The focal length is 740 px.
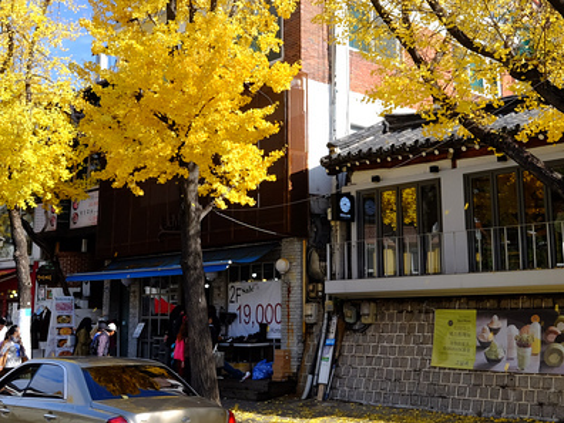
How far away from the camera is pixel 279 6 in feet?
43.4

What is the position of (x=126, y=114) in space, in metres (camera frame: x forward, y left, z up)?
(12.83, 2.67, 1.67)

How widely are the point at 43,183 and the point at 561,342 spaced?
466 inches

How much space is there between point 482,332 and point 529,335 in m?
0.98

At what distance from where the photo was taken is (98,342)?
1775 centimetres

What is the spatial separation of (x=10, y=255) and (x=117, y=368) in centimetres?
1963

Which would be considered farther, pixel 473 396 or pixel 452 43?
pixel 473 396

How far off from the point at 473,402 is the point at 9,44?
1344cm

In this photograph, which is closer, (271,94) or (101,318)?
(271,94)

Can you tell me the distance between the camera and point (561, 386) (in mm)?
12842

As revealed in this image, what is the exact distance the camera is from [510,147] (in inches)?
364

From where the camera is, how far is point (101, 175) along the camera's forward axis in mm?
13584

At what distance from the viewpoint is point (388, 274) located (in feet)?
52.5

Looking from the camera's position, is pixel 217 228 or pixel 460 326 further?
pixel 217 228

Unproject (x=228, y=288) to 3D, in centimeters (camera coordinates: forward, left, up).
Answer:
(1962, 137, -197)

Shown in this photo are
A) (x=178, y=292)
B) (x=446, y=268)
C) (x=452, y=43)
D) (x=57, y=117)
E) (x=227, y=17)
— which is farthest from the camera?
(x=178, y=292)

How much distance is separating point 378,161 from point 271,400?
5.70 metres

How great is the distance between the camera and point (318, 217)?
17.4 metres

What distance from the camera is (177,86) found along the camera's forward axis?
12.2m

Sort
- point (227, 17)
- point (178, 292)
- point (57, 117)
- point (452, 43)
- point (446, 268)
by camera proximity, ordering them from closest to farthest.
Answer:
point (452, 43) < point (227, 17) < point (446, 268) < point (57, 117) < point (178, 292)

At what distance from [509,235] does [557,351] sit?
7.90 ft

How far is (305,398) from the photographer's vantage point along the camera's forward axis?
54.3ft

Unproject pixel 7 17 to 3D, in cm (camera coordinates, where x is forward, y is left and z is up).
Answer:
(1794, 659, 467)
